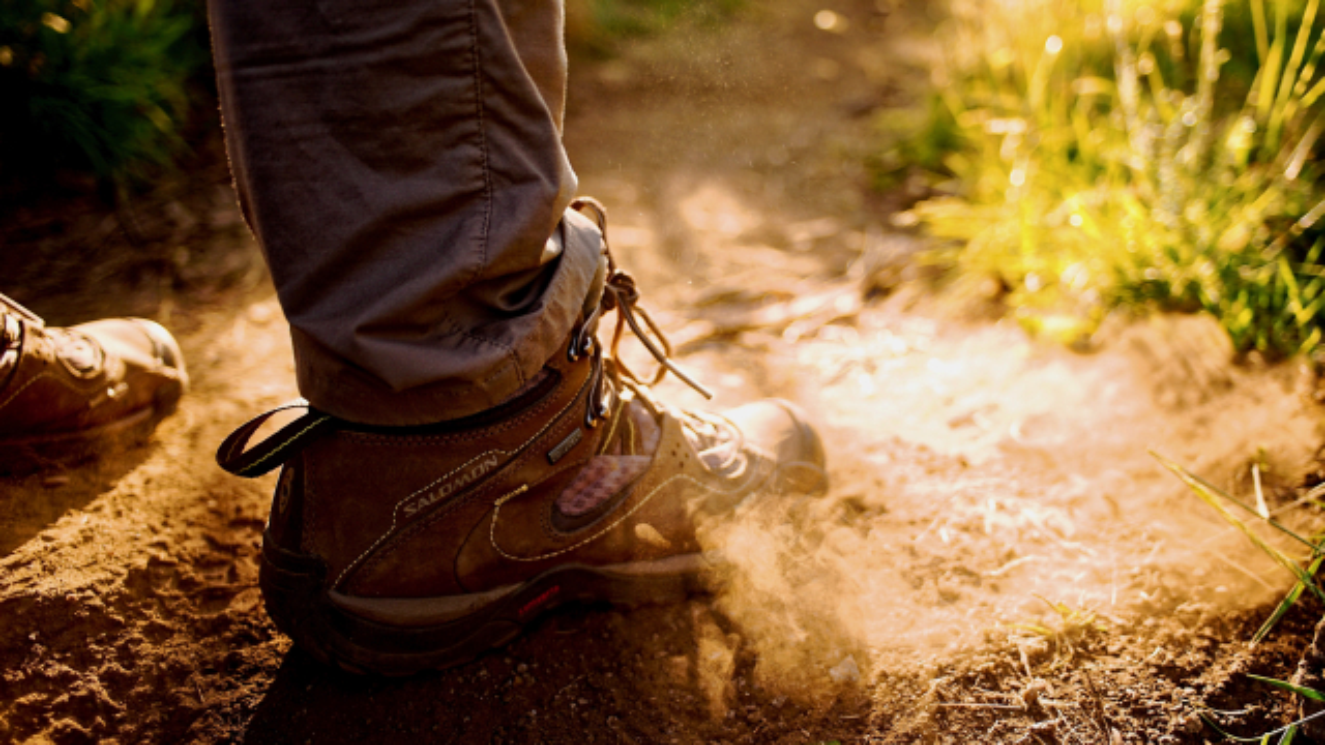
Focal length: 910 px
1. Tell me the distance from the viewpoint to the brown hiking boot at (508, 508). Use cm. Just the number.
42.4
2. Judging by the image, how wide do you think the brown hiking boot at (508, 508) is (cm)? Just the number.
9.9
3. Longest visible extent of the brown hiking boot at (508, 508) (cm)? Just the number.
26.3
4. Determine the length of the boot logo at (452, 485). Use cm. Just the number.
4.9
